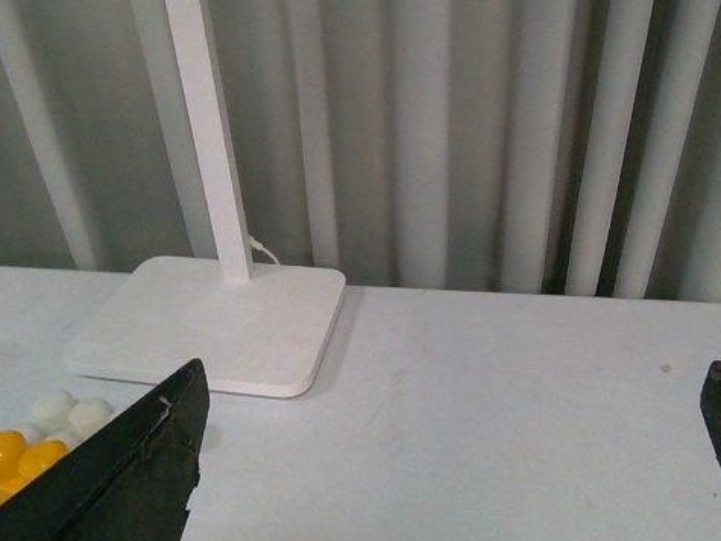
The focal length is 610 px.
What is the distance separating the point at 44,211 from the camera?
71.6cm

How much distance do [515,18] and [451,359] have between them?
299mm

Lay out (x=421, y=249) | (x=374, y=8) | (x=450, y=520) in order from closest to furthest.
(x=450, y=520) → (x=374, y=8) → (x=421, y=249)

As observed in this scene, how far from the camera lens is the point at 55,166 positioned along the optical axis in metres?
0.65

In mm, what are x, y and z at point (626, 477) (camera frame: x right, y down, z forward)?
(183, 143, 413)

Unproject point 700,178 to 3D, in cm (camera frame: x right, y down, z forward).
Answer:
(31.6, -8.5, 54.0)

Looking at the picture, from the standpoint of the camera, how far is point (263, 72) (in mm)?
575

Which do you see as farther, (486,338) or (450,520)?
(486,338)

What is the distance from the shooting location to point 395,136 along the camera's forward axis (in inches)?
22.73

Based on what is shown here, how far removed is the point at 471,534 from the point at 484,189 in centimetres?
33.9

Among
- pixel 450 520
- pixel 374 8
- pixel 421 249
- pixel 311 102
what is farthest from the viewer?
pixel 421 249

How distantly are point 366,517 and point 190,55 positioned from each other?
362mm

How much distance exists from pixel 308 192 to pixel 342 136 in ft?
0.22

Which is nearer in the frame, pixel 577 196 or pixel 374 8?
pixel 374 8

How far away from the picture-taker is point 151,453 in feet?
0.27

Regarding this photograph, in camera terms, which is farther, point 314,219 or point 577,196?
point 314,219

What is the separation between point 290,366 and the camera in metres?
0.50

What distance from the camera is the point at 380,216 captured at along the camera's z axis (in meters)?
0.64

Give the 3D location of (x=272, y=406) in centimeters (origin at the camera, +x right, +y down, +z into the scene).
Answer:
(-6.9, 10.7, 49.0)

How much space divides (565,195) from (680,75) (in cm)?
15.7

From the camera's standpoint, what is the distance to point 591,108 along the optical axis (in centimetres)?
53.0

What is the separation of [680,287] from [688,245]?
0.05 m

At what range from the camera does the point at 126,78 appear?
0.61 metres
